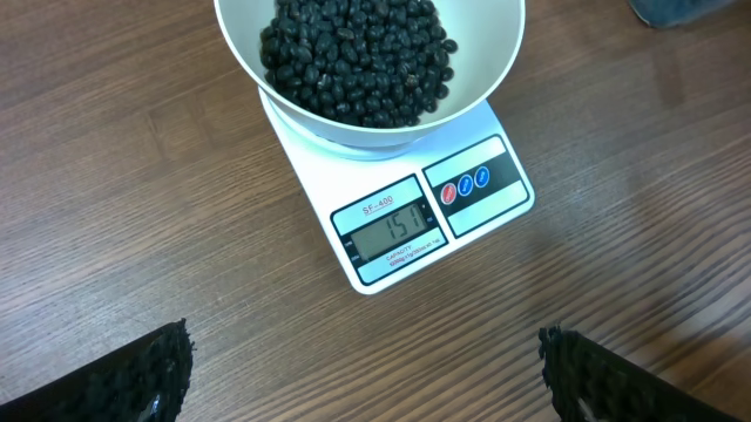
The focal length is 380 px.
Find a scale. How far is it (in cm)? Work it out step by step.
Position in the image: (407, 199)
Endpoints: (309, 195), (488, 106)
Apparent span = √((488 - 309)² + (195 - 106)²) = 200 px
Physical span ≈ 15.0 cm
Distance from the camera = focal length × physical span / apparent span = 380 × 15.0 / 200 = 28.5 cm
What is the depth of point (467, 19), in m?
0.26
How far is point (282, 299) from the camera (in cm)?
26.4
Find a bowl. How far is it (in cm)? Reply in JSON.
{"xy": [484, 22], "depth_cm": 24.3}
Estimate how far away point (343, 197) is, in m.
0.26
